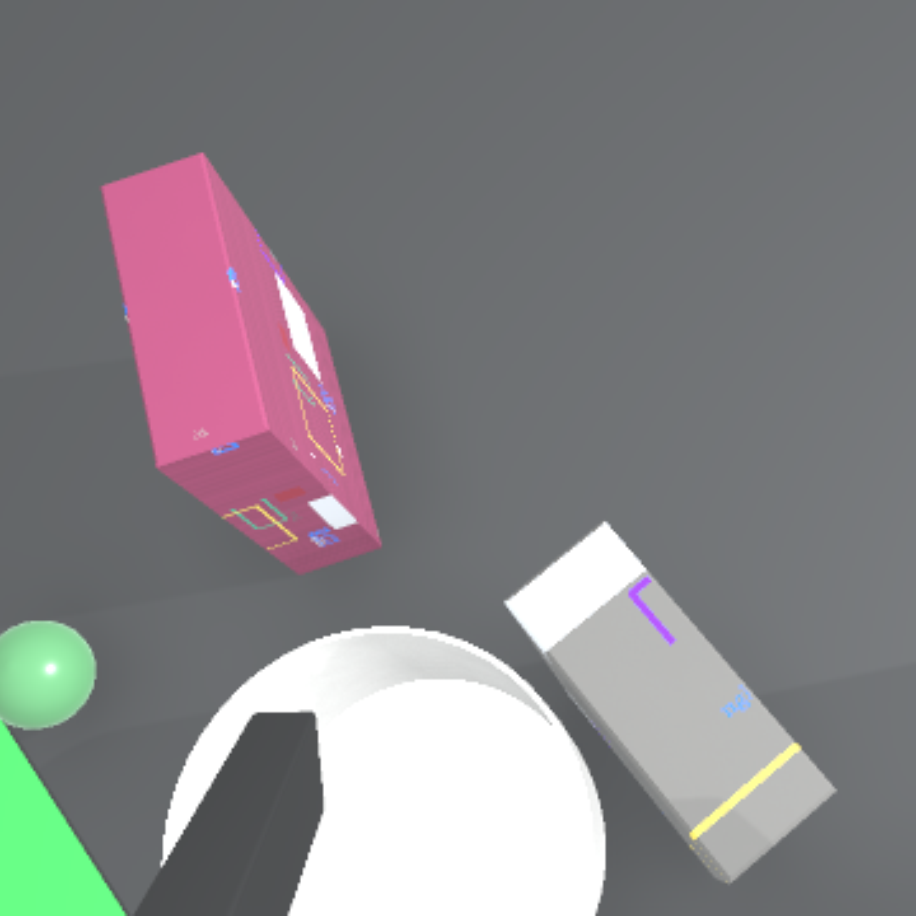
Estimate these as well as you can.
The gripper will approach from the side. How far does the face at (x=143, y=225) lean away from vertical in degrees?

90

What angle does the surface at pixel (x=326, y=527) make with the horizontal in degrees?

90

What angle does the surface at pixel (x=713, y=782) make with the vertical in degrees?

90

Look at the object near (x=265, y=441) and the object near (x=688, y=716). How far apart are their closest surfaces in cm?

7.8

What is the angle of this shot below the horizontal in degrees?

68

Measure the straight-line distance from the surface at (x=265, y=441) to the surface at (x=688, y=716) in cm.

12.6

